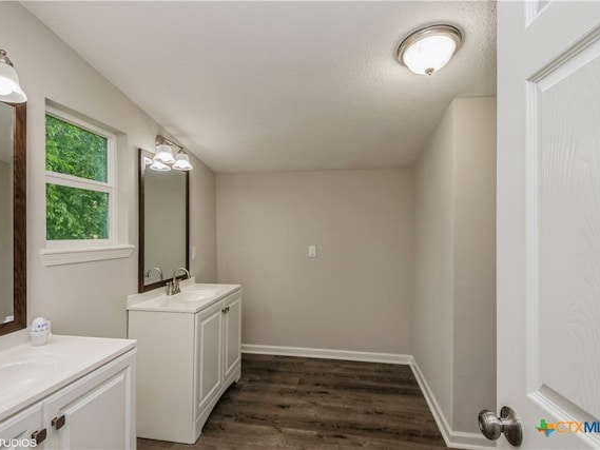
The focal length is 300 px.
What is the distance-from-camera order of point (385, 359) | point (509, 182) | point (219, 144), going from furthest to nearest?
1. point (385, 359)
2. point (219, 144)
3. point (509, 182)

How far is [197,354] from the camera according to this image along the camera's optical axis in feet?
6.20

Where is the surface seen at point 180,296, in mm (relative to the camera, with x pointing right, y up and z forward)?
(-951, -570, 2326)

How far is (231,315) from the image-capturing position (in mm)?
2496

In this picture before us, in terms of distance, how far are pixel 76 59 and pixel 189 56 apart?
63cm

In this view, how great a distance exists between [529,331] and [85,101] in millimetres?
2150

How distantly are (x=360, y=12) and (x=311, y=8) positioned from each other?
0.21 m

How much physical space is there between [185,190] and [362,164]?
1.76 m

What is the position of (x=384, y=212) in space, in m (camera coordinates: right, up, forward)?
(0.88, 0.13, 3.17)

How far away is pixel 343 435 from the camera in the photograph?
6.54 feet

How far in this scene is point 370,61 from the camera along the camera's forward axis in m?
1.56

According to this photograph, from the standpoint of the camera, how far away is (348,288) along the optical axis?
10.6 ft

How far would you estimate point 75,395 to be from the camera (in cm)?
102

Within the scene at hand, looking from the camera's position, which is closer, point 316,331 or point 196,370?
point 196,370

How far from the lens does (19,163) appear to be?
128 centimetres

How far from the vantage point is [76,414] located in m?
1.03

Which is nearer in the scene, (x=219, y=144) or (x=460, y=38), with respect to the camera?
(x=460, y=38)

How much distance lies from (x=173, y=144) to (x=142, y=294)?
1250 mm

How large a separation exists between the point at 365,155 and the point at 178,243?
1.89 metres

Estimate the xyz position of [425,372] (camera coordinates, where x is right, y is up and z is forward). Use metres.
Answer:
(1.05, -1.25, 2.56)

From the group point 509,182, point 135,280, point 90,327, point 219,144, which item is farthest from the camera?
point 219,144

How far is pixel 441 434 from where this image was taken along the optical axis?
2032 millimetres

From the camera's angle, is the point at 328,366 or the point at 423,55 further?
the point at 328,366
